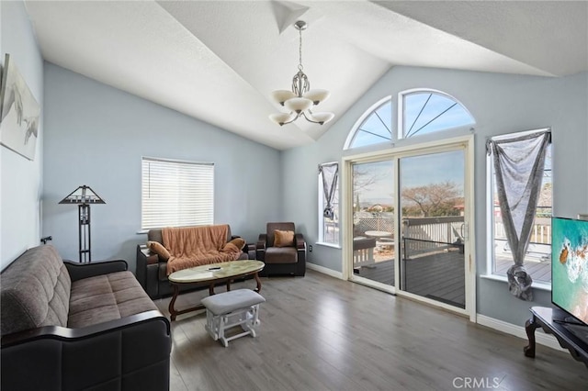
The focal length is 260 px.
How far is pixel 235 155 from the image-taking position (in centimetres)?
554

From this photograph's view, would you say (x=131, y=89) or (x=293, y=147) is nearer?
(x=131, y=89)

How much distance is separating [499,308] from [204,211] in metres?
4.73

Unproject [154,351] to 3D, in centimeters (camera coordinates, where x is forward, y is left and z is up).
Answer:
(167, 90, -101)

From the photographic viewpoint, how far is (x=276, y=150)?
610cm

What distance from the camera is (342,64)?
11.1 feet

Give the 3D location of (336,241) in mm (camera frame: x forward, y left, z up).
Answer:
(4848, -798, -867)

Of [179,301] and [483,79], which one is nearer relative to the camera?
[483,79]

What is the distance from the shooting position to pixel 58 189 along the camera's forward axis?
149 inches

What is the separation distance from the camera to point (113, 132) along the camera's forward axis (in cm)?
424

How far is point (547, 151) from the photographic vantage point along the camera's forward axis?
244 cm

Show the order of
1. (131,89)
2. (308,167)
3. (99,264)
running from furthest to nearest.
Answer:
(308,167)
(131,89)
(99,264)

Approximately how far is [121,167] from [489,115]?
5218mm

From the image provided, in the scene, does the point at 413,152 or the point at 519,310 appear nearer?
the point at 519,310

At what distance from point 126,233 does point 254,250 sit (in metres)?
2.14

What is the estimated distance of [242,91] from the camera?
145 inches

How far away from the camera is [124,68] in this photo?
11.7 ft

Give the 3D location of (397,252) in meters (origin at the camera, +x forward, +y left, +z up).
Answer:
(3.80, -1.52, -0.84)

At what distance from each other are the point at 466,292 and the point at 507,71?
2.44 metres

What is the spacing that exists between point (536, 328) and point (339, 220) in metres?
2.85

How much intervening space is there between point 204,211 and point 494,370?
4.73 m

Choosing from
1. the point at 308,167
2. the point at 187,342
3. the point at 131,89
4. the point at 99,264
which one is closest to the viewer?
the point at 187,342

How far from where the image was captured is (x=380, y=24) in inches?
93.8
